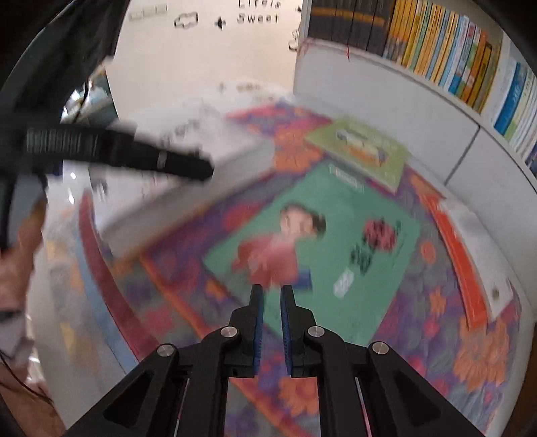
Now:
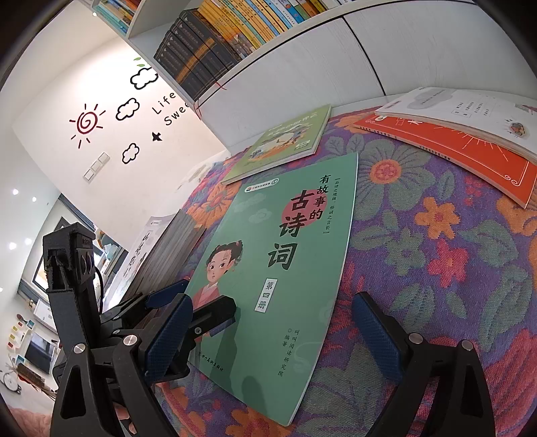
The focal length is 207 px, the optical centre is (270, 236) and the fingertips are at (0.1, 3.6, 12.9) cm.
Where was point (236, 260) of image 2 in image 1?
[318, 232]
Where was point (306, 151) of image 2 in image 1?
[388, 185]
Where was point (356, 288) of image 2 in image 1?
[394, 313]
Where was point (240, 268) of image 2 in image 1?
[322, 244]
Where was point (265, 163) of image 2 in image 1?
[349, 158]
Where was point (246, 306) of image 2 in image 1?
[323, 281]
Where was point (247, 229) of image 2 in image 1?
[330, 211]
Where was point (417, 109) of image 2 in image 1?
[460, 227]
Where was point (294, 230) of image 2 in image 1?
[372, 247]
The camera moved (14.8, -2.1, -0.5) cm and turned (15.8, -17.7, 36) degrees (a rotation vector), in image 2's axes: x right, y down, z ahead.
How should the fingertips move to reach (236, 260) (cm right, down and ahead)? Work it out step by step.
Match in image 1: (318, 232)
Lens distortion: small
With the camera's turn undone = (318, 232) rotated by (-15.8, 17.7, -36) degrees = (395, 236)
Parallax in x = 395 − 236 = 159 px
Pixels from centre = 395 − 270 = 125 px
Depth = (focal length × move right − pixels from centre × move ahead) ÷ parallax = (207 × 14.8 − 125 × (-0.5)) ÷ 159 = (3063.6 − (-62.5)) ÷ 159 = 3126.1 ÷ 159 = 19.7 cm
Right of the camera = (x − centre x) × depth ÷ focal length = (236 − 270) × 19.7 ÷ 207 = -3.2 cm
Down from the camera = (y − centre y) × depth ÷ focal length = (260 − 236) × 19.7 ÷ 207 = 2.3 cm
Offset = (right, down, depth) − fingertips = (-3.2, 2.3, 19.7) − (0.1, 3.6, 12.9) = (-3.3, -1.3, 6.8) cm
Is that point where the fingertips would close? no
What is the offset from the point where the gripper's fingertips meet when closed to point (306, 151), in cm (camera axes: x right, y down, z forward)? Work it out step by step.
Match in image 1: (388, 185)
Lens distortion: too large to triangulate
Depth ≈ 24.1 cm
Right of the camera ≈ 4.5 cm
Down from the camera ≈ -10.7 cm
Offset = (right, down, depth) − fingertips = (4.5, -10.7, 24.1) − (0.1, 3.6, 12.9) = (4.4, -14.3, 11.2) cm
Is that point where the fingertips would close? no
